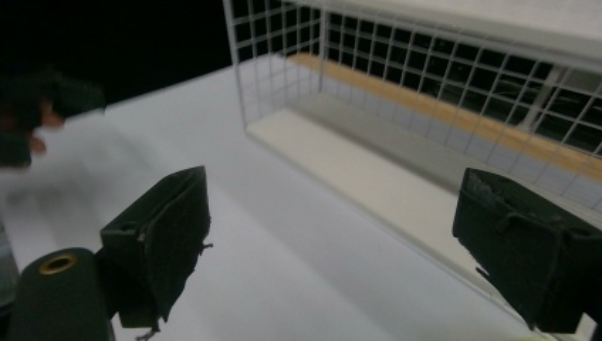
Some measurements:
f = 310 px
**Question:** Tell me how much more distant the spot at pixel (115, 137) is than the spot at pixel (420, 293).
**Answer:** The extra depth of the spot at pixel (115, 137) over the spot at pixel (420, 293) is 17.2 cm.

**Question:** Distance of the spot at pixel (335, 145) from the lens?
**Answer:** The estimated depth of the spot at pixel (335, 145) from the camera is 38.8 cm.

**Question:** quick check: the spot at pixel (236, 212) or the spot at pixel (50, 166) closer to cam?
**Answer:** Between the spot at pixel (236, 212) and the spot at pixel (50, 166), the one more in the foreground is the spot at pixel (236, 212).

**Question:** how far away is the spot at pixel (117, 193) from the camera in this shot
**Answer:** The range from the camera to the spot at pixel (117, 193) is 34.6 cm.

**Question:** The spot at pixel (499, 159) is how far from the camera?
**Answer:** In this image, the depth of the spot at pixel (499, 159) is roughly 36.1 cm.

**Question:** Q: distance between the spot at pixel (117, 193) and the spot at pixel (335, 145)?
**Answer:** From the spot at pixel (117, 193) to the spot at pixel (335, 145) it is 26.1 cm.

